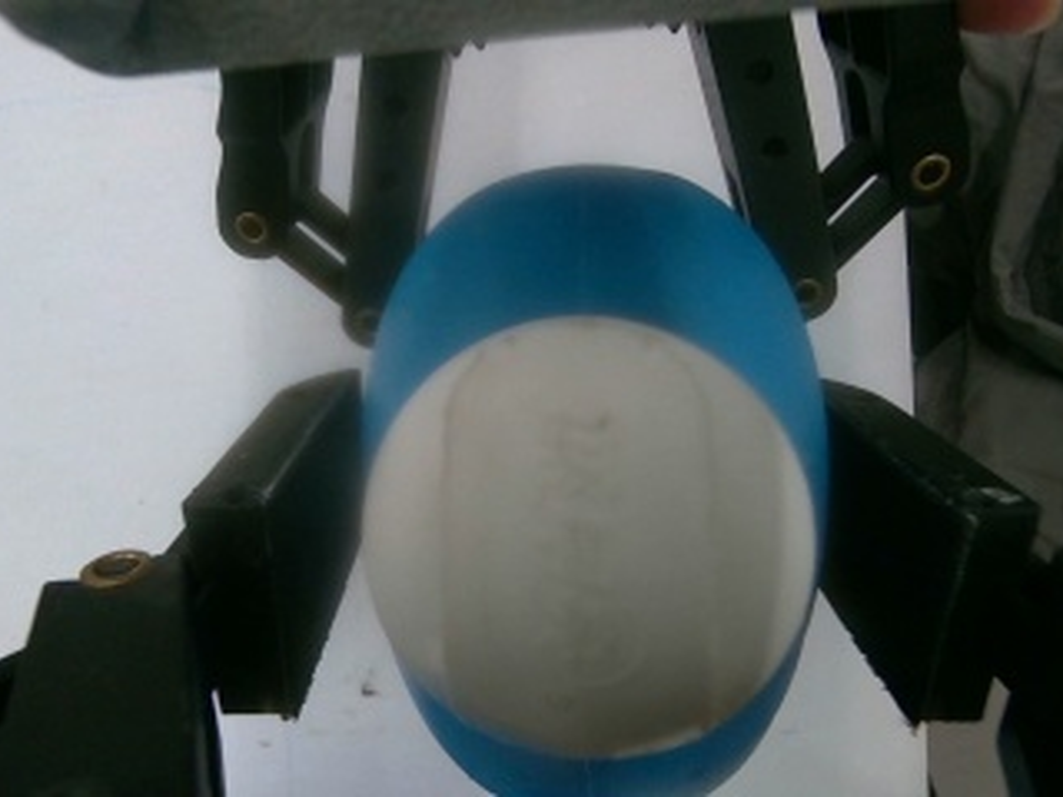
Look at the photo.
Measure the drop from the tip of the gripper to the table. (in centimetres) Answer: 22.4 centimetres
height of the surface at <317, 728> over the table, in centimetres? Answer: 0.0 centimetres
